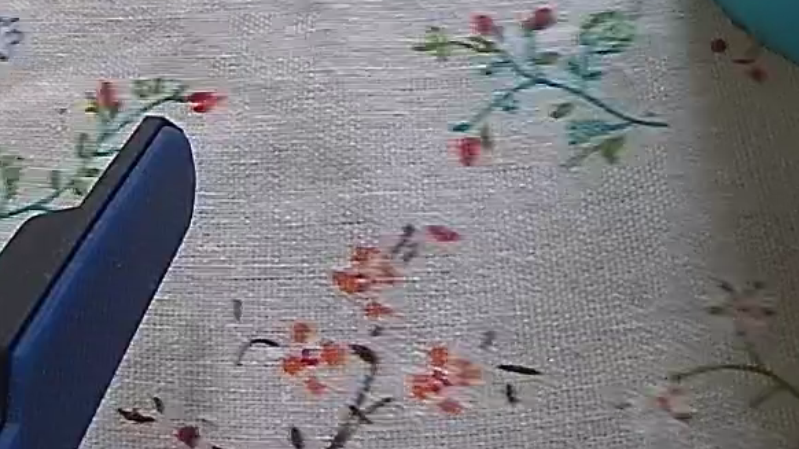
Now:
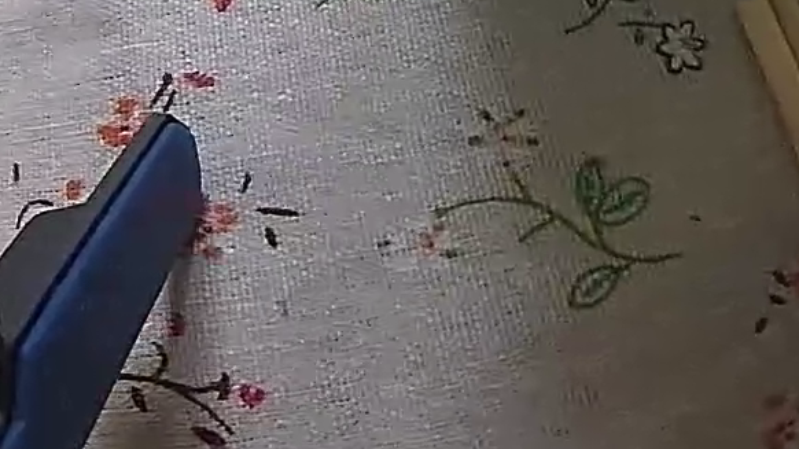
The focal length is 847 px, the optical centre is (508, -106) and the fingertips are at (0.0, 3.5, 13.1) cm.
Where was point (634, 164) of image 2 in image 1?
out of view
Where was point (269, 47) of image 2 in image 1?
[519, 207]
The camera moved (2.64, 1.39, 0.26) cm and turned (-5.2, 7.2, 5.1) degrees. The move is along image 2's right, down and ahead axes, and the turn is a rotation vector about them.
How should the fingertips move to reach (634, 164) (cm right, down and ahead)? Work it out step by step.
In image 1: out of view, so can't triangulate
Depth by eye ≈ 12.0 cm
Right of the camera ≈ 1.9 cm
Down from the camera ≈ 4.0 cm
Offset = (right, down, depth) - fingertips = (1.9, 4.0, 12.0) - (0.0, 3.5, 13.1) = (1.9, 0.5, -1.1) cm
Between the fingers? yes
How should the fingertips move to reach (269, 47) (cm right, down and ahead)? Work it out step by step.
In image 1: (519, 207)
Lens distortion: small
Corrected for the turn = (519, 207) rotated by (5.2, -7.2, -5.1) degrees = (437, 126)
Parallax in x = 437 - 269 = 168 px
Pixels from centre = 437 - 508 = -71 px
Depth = (focal length · move right - pixels from centre · move ahead) / parallax = (847 · 2.64 - (-71) · 0.26) / 168 = (2236.08 - (-18.46)) / 168 = 2254.54 / 168 = 13.4 cm
Right of the camera ≈ -4.0 cm
Down from the camera ≈ 2.5 cm
Offset = (right, down, depth) - fingertips = (-4.0, 2.5, 13.4) - (0.0, 3.5, 13.1) = (-4.0, -1.0, 0.3) cm
Between the fingers? maybe
